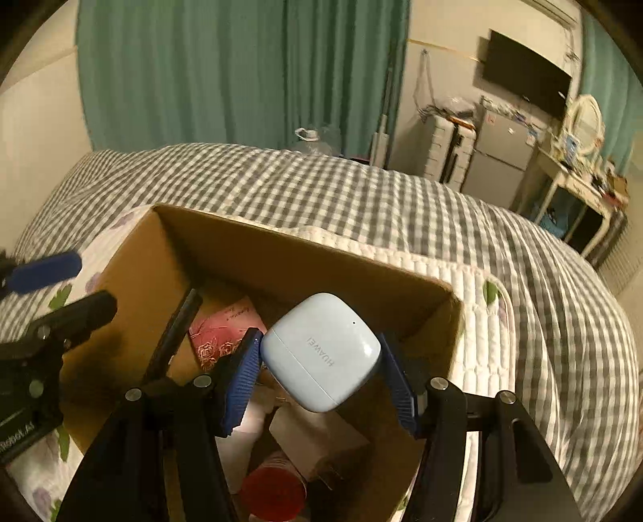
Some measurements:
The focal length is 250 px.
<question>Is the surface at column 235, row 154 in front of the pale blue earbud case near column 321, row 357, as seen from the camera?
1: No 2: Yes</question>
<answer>1</answer>
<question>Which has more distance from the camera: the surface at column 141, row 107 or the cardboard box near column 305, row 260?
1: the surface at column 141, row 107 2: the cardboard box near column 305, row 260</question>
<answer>1</answer>
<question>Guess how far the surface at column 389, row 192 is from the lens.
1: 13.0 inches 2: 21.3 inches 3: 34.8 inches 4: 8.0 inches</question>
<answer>1</answer>
